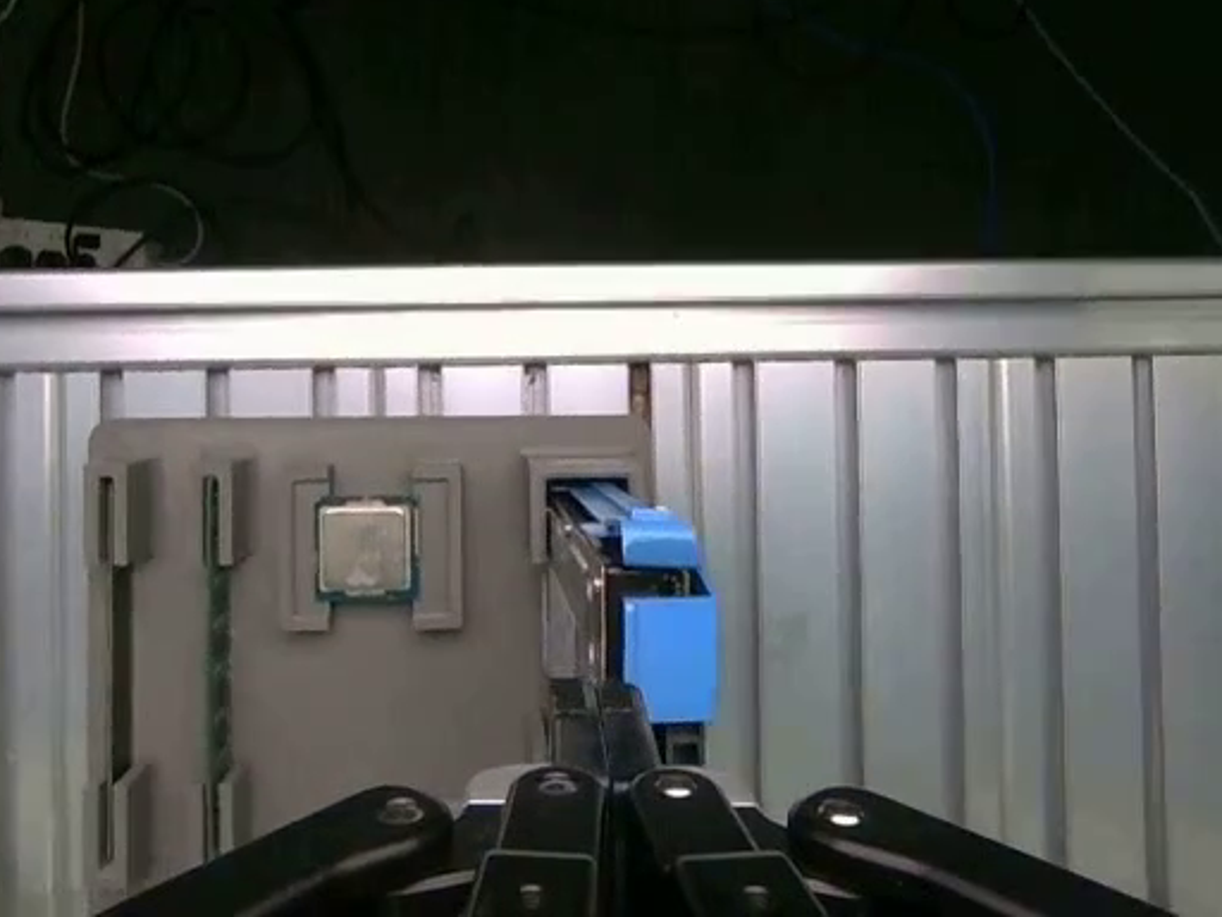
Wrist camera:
Where in the image can you see the grey tray? Answer 'n/a' if you can't see it. Answer: (490, 724)
Give the pixel coordinates of a square processor chip. Answer 'n/a' if you can't see it. Answer: (363, 550)
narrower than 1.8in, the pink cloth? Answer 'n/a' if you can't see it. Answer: n/a
